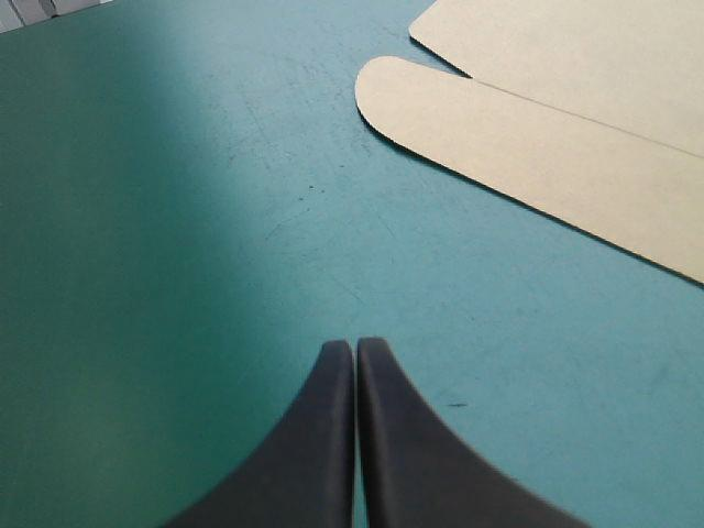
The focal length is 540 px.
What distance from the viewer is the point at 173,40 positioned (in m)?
0.559

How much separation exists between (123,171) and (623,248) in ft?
1.184

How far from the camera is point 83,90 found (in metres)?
0.520

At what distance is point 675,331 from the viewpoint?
28.9 cm

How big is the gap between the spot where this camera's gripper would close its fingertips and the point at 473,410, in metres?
0.174

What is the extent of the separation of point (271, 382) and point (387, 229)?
0.123 meters

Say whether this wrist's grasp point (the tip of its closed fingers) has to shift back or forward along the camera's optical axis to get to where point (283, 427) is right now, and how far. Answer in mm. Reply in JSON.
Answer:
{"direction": "back", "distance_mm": 38}

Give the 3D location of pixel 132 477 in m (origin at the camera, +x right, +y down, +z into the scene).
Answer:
(-0.107, 0.119, 0.272)

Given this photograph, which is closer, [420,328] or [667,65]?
[420,328]

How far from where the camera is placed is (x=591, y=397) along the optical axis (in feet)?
0.891

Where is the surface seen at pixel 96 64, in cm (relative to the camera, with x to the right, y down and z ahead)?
(-25.2, -17.3, 55.0)

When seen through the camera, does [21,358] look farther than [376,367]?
Yes

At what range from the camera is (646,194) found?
0.351m

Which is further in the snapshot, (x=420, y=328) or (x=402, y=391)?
(x=420, y=328)

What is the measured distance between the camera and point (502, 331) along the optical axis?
299 millimetres

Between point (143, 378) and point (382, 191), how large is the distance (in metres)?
0.191

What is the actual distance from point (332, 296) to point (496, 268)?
10.0 centimetres

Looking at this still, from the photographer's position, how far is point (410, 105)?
438mm

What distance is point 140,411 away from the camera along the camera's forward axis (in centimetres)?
29.4

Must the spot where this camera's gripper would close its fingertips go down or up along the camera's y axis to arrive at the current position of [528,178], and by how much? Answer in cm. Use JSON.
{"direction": "up", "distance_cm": 7.1}

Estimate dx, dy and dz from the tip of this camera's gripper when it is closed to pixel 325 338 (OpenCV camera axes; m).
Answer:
(-0.015, 0.026, 0.189)

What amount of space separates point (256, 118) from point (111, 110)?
0.141 meters

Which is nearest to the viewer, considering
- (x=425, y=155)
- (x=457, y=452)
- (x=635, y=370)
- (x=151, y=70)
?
(x=457, y=452)

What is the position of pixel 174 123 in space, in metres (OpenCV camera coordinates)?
(-0.148, -0.096, 0.465)

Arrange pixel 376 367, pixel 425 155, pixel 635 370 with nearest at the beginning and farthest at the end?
pixel 376 367 < pixel 635 370 < pixel 425 155

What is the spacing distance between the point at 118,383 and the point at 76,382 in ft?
0.083

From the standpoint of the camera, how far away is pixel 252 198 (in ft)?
1.283
